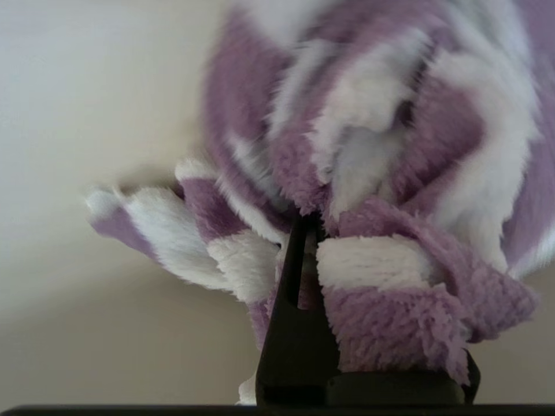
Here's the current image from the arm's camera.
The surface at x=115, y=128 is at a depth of 165 mm.
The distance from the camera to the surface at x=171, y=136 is 165 mm.
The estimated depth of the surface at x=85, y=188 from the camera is 179 mm.
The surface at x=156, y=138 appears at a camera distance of 166 mm.
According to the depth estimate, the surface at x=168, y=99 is 156 mm from the camera.
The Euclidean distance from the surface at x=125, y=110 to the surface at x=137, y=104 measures 6 mm.
